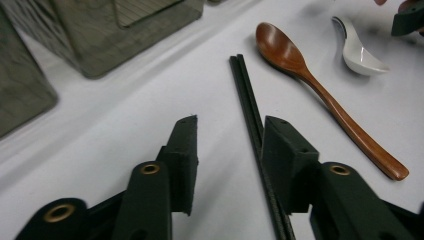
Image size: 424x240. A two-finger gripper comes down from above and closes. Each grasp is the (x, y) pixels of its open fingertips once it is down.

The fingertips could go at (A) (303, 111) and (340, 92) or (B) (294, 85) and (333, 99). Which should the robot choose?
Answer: A

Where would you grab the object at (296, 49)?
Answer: [[297, 95], [329, 90]]

